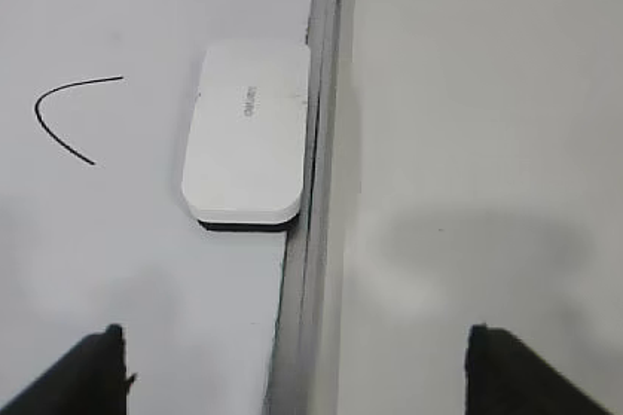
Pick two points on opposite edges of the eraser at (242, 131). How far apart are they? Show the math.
Actual size: about 6.4 cm
Endpoints: (189, 128), (305, 135)
Size in pixels = sqrt((305 - 189)^2 + (135 - 128)^2) = 116 px
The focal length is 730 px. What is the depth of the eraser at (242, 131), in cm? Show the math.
Distance = focal length * actual size / size in pixels = 730 * 6.4 / 116 = 40.3 cm
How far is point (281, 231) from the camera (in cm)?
37.9
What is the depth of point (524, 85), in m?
0.451
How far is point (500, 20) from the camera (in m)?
0.487
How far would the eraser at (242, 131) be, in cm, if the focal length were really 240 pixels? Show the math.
Distance = focal length * actual size / size in pixels = 240 * 6.4 / 116 = 13.2 cm
